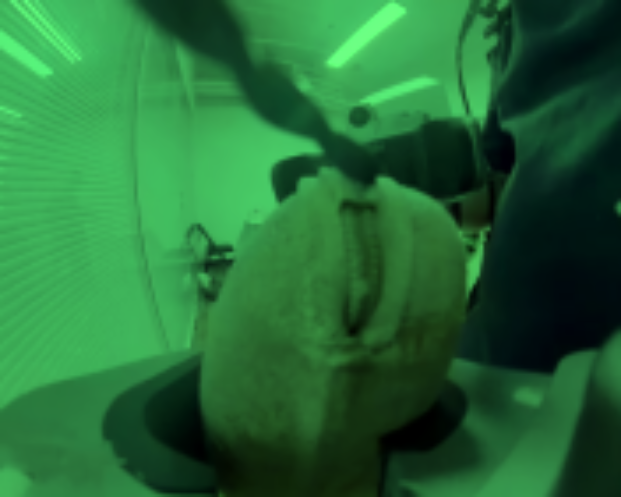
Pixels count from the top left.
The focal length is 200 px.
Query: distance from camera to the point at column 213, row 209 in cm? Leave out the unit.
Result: 289.4
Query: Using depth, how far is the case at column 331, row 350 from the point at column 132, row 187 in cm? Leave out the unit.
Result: 100.7
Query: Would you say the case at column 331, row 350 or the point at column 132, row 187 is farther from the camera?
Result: point at column 132, row 187
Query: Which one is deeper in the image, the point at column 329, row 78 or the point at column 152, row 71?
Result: point at column 329, row 78
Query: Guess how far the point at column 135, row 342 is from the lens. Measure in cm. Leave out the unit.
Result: 54.9
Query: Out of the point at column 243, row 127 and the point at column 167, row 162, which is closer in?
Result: point at column 167, row 162
